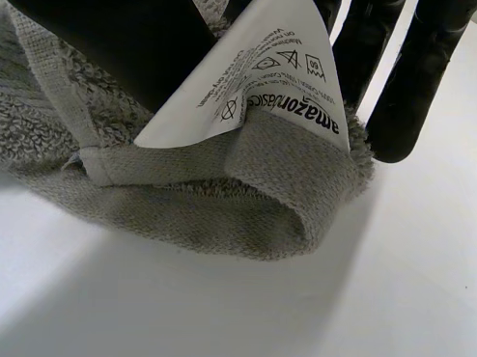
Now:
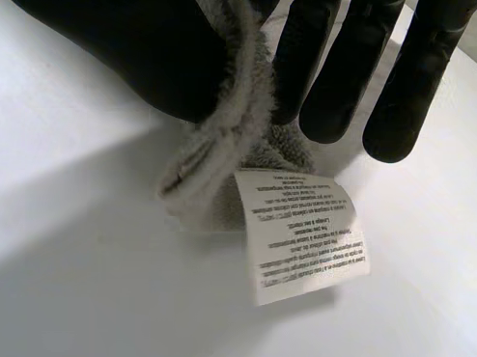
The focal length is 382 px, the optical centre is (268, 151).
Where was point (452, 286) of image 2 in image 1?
[376, 205]
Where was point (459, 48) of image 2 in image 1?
out of view
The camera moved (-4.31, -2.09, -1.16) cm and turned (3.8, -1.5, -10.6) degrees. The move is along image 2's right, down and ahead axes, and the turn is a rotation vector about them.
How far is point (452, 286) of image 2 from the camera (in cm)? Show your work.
Match in image 1: (376, 205)
Lens distortion: small
With the camera's turn undone = (376, 205) rotated by (-3.8, 1.5, 10.6) degrees = (374, 252)
Disparity in x = 374 − 452 = -78 px
Pixels from centre = 374 − 268 = 106 px
Depth = (focal length × move right − pixels from centre × move ahead) / disparity = (382 × (-4.31) − 106 × (-1.16)) / (-78) = (-1646.42 − (-122.96)) / (-78) = -1523.46 / (-78) = 19.5 cm
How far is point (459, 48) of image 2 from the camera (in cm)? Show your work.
Match in image 1: out of view, so can't triangulate
Estimated depth ≈ 60.9 cm
